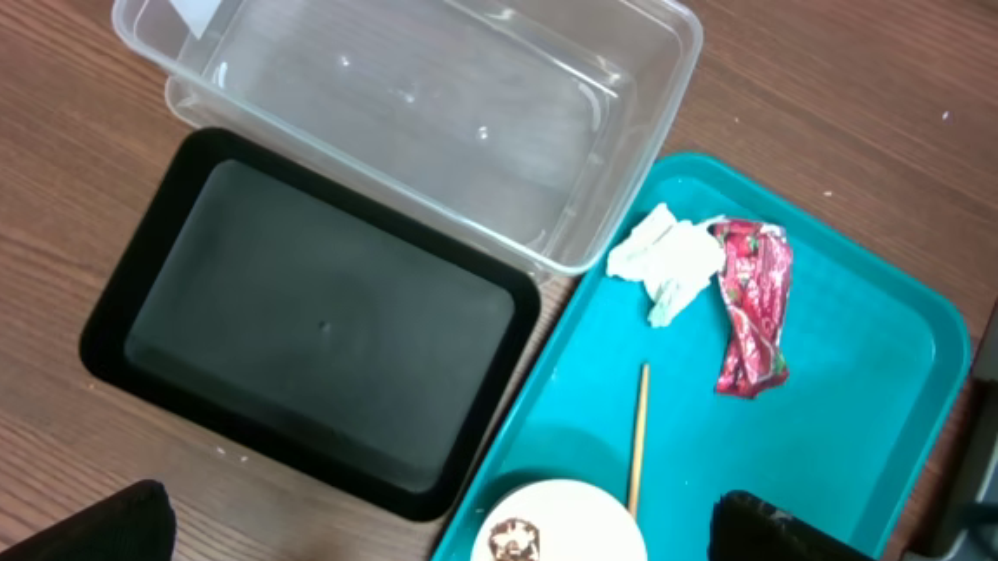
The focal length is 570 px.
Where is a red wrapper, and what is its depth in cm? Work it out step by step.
Location: (757, 271)
Edge pixels: (750, 220), (758, 394)
Size in the image = √((758 − 750)² + (394 − 220)²) = 174 px
True size ≈ 13.1 cm
Distance from the camera = focal length × true size / size in the image = 570 × 13.1 / 174 = 42.9 cm
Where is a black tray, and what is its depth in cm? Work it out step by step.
Location: (306, 322)
Edge pixels: (132, 240), (493, 409)
Size in the image = √((493 − 132)² + (409 − 240)²) = 399 px
True size ≈ 28.1 cm
Distance from the camera = focal length × true size / size in the image = 570 × 28.1 / 399 = 40.1 cm
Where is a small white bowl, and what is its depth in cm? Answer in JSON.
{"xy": [590, 539], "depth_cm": 39.9}
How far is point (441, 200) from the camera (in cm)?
42.8
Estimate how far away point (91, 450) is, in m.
0.396
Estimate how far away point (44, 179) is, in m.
0.404
